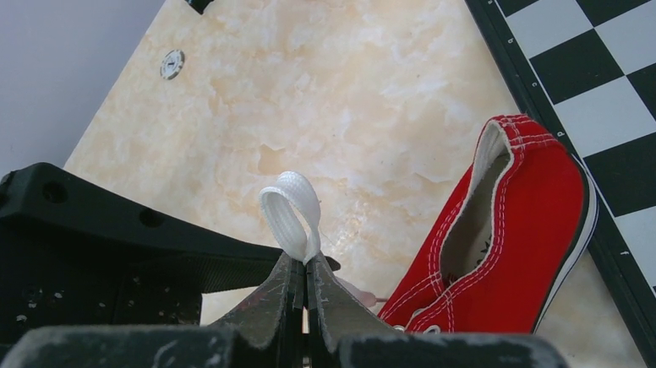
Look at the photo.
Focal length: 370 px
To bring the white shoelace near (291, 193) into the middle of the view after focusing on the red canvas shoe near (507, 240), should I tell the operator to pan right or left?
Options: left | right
left
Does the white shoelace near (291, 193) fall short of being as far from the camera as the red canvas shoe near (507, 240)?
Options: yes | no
yes
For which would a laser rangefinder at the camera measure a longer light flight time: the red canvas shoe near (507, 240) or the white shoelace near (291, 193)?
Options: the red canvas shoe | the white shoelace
the red canvas shoe
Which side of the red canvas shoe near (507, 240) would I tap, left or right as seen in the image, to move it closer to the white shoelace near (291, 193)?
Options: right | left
right
